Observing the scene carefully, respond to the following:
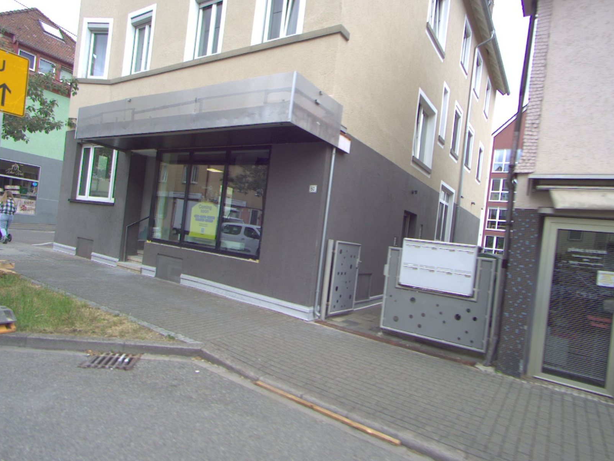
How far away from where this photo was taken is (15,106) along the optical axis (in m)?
4.19

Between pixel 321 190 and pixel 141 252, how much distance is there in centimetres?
604

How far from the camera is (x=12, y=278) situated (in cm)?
672

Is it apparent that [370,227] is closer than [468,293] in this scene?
No

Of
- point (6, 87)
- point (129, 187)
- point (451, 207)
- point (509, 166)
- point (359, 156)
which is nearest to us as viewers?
point (6, 87)

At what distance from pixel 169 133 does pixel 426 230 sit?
314 inches

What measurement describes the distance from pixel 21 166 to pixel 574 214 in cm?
2842

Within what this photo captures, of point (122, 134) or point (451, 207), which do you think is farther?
point (451, 207)

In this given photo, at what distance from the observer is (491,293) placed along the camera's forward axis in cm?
535

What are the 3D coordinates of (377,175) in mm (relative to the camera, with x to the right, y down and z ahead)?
(1536, -1148, 8347)

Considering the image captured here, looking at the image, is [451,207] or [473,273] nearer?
[473,273]

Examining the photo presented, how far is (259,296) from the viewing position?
7115 millimetres

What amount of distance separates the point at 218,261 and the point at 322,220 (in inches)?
99.8

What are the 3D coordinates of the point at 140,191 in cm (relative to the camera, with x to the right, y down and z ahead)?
(-447, -101, 1014)

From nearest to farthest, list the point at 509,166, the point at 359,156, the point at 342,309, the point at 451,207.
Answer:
the point at 509,166 → the point at 342,309 → the point at 359,156 → the point at 451,207

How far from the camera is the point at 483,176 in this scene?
19111mm

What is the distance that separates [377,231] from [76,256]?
8.72m

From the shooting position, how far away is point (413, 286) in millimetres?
5892

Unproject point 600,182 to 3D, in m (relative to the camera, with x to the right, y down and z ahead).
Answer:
(3.35, -0.52, 4.36)

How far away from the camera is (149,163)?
417 inches

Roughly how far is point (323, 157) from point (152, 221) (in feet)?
16.4

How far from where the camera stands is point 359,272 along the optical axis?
7894 millimetres

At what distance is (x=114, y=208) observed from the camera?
10.1 metres
